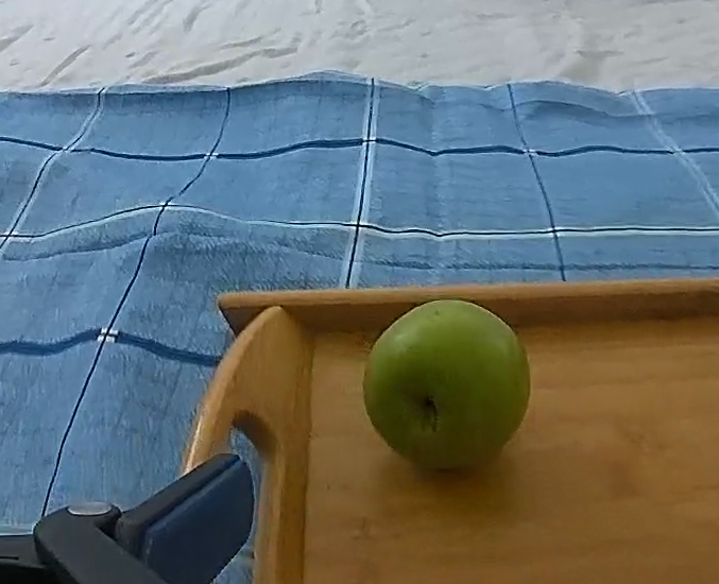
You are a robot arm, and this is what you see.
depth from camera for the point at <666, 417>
approx. 12.0 in
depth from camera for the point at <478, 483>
approx. 11.2 in
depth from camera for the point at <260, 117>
approx. 22.1 in
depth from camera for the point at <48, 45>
approx. 33.1 in
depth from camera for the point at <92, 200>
approx. 18.5 in
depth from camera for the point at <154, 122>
approx. 22.3 in
